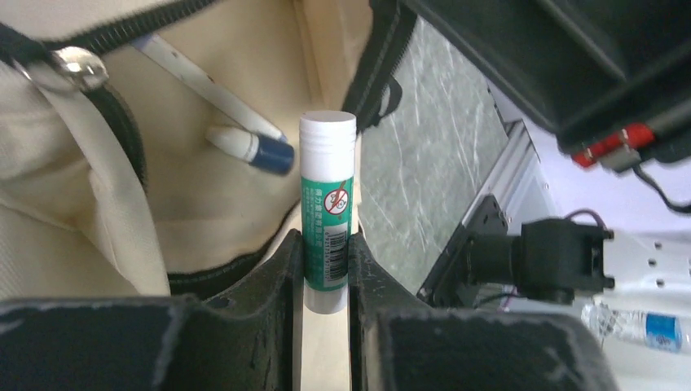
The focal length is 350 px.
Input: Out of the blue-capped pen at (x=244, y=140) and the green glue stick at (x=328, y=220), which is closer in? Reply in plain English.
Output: From the camera's viewpoint, the closer of the blue-capped pen at (x=244, y=140) and the green glue stick at (x=328, y=220) is the green glue stick.
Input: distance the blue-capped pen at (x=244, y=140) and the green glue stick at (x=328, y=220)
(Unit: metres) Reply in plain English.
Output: Going straight from the blue-capped pen at (x=244, y=140) to the green glue stick at (x=328, y=220) covers 0.109 m.
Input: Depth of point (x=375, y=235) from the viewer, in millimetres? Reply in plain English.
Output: Looking through the camera, point (x=375, y=235) is about 360 mm away.
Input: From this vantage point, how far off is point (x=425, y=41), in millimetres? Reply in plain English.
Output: Measured from the camera, point (x=425, y=41) is 449 mm away.
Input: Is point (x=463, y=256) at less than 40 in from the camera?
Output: yes
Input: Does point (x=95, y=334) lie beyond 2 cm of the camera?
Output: yes
